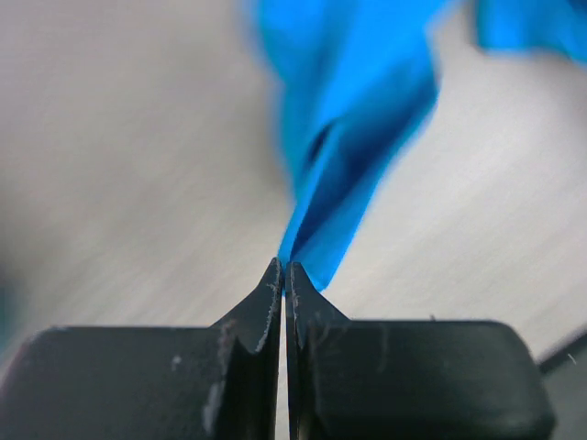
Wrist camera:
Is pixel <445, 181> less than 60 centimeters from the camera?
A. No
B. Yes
B
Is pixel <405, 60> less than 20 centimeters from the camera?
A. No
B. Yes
A
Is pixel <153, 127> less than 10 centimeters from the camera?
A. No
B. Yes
A
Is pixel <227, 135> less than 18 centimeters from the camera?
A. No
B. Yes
A
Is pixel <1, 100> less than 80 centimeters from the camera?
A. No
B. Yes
B
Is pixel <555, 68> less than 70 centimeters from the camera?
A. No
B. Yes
B
